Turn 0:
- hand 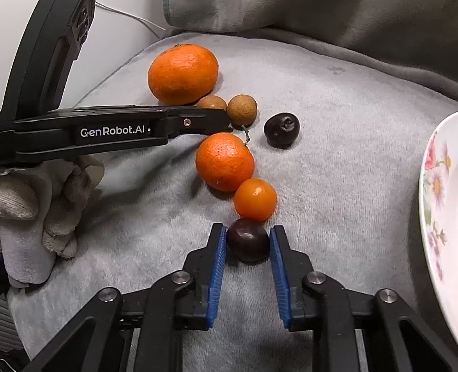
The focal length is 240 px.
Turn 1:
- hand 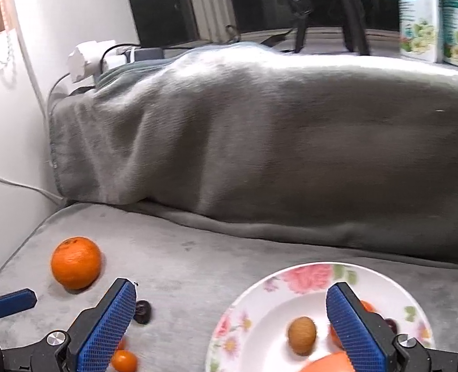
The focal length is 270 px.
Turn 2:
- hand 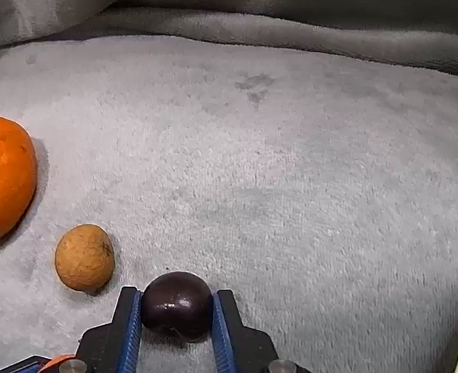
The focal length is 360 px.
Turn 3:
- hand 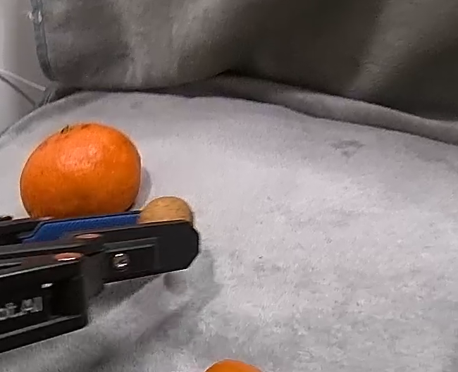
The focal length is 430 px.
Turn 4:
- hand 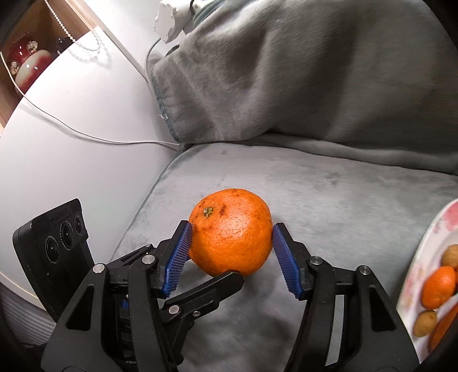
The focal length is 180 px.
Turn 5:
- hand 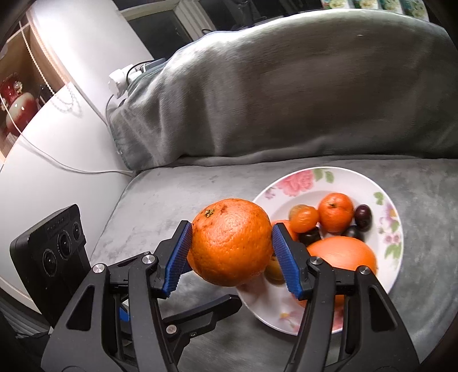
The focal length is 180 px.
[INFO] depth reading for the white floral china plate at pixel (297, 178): 202 millimetres
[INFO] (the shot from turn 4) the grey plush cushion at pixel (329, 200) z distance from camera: 169 millimetres
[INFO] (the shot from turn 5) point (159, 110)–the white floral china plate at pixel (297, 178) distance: 253 millimetres
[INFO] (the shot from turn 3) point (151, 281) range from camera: 200 millimetres
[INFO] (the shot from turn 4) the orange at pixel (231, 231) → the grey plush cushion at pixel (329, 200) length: 122 millimetres
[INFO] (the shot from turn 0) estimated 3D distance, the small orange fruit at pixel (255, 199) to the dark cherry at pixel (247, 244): 24 millimetres
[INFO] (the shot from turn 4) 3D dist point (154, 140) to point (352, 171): 379 millimetres
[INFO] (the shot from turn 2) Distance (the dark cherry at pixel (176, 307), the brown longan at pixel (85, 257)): 42 millimetres
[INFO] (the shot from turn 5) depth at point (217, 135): 298 millimetres
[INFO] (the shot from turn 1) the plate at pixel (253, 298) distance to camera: 222 millimetres
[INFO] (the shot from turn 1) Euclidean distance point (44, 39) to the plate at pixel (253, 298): 585 millimetres
